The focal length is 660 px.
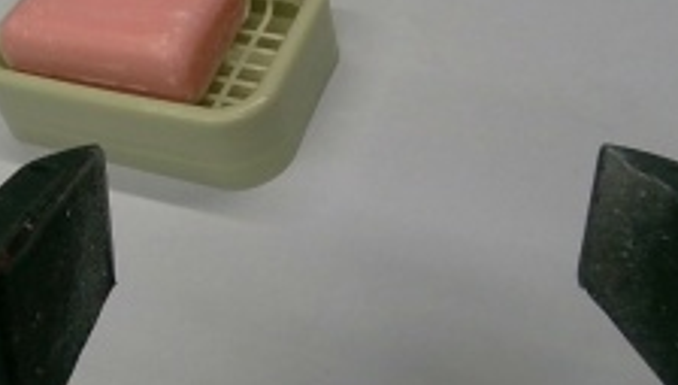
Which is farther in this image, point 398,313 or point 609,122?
point 609,122

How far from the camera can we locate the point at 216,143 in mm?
209

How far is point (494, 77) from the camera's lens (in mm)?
247

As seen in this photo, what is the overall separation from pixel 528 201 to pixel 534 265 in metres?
0.02

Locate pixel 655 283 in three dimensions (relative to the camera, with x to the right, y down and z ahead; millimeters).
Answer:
(40, 11, 88)

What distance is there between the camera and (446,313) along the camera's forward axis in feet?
0.64

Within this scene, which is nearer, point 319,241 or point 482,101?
point 319,241

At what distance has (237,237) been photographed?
21.5 cm

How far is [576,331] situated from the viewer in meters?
0.19

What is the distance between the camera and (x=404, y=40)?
0.26 metres

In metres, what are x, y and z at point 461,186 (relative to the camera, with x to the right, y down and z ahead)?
(0.040, -0.002, 0.220)

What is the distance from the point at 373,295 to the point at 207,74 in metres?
0.09

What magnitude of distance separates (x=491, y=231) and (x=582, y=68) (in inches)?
3.16

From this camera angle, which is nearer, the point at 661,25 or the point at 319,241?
the point at 319,241

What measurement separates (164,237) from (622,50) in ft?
0.59

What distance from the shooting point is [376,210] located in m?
0.22

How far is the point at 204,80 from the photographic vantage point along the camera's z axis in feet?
0.72

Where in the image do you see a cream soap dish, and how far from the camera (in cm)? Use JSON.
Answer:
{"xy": [273, 122], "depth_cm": 21.2}
